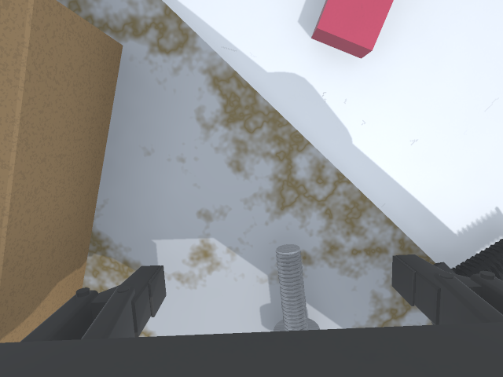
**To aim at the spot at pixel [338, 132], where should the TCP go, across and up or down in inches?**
right by 1.1, then up by 2.6

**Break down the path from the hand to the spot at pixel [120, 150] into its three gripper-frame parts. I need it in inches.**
left by 3.0, then up by 2.3, then forward by 0.5

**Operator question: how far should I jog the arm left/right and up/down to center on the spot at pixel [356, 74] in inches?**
right by 1.4, then up by 3.7

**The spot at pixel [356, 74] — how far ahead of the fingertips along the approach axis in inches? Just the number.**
0.5

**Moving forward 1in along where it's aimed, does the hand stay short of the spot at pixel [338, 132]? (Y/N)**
N

